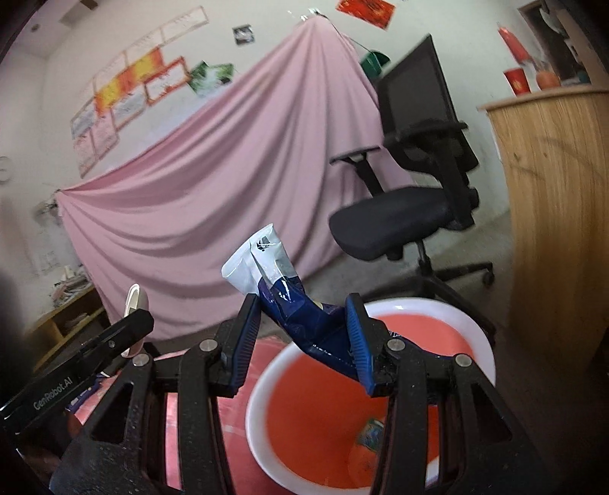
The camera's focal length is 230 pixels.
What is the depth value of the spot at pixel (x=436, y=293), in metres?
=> 0.71 m
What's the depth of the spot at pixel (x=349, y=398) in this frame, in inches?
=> 12 in
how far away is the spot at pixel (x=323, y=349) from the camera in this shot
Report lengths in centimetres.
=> 10 cm
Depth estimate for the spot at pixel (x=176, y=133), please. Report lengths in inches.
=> 35 in
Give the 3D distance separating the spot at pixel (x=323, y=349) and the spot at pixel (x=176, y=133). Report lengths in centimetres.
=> 114 cm
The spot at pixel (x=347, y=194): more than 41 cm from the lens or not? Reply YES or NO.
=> YES
